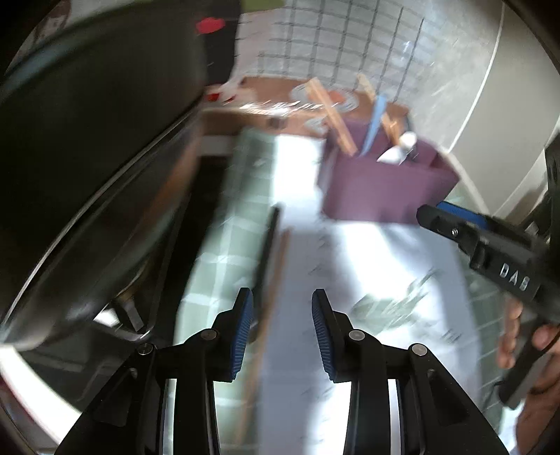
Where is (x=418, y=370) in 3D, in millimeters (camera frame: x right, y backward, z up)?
(47, -52, -46)

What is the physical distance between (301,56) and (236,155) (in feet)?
0.643

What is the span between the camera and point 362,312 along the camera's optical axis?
210 mm

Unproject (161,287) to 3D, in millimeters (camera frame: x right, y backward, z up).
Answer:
(-124, -197, -54)

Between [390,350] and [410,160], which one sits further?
[410,160]

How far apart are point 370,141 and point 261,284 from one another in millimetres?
219

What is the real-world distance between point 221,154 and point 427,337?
0.392 m

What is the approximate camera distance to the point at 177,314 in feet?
0.608

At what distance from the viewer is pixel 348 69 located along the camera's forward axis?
26.1 centimetres

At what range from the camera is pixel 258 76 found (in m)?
0.282

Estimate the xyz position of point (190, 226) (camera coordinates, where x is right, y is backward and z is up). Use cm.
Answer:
(-10.8, -24.2, 1.1)

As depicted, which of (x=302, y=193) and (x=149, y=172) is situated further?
(x=302, y=193)

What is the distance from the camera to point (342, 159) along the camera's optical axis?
0.200m

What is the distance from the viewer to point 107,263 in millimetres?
76

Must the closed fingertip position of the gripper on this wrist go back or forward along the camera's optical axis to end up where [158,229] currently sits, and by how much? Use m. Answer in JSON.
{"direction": "back", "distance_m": 0.019}

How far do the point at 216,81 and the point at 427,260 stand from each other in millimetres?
436

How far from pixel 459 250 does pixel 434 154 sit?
0.538ft

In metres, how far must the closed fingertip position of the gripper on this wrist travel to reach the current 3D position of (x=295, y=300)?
0.088

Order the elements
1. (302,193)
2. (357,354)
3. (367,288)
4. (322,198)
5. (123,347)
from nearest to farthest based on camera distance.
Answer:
(357,354)
(123,347)
(367,288)
(322,198)
(302,193)

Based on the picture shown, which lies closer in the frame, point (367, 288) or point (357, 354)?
point (357, 354)

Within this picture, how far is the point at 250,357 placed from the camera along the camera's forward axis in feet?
0.559

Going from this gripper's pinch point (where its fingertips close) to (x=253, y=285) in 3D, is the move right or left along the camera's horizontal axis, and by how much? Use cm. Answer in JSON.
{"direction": "left", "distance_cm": 2.7}

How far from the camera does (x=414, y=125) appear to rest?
12.97 inches

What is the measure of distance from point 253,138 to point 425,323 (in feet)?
1.239

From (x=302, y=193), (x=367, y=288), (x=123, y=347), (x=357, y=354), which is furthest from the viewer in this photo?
(x=302, y=193)

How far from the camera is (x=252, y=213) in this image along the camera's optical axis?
25.6 cm

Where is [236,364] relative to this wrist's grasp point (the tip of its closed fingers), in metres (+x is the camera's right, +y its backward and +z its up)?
(-0.017, 0.060, -0.014)
